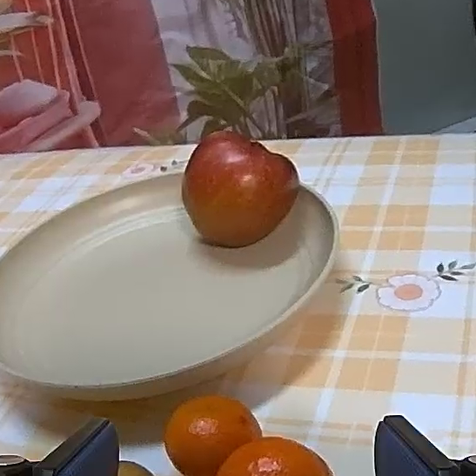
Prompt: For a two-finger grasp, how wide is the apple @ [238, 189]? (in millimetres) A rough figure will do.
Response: 60mm, roughly.

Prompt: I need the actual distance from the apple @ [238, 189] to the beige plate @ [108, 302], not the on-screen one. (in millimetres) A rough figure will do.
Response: They're about 94mm apart.

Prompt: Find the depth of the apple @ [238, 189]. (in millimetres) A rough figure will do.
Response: Approximately 333mm.

